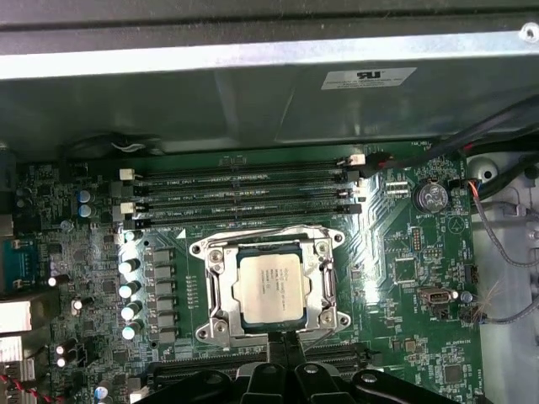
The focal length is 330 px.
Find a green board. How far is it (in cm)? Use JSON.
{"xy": [399, 250], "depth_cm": 22.6}
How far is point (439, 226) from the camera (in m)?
0.229
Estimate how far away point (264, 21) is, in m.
0.073
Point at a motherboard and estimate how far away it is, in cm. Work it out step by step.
Position in the image: (173, 257)
Edge pixels: (53, 290), (476, 270)
Span in the image = sqrt((476 - 53)^2 + (290 - 270)^2) = 423 px
True span: about 27.9 cm
Depth = focal length * true span / span in the image = 330 * 27.9 / 423 = 21.8 cm
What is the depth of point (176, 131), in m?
0.182
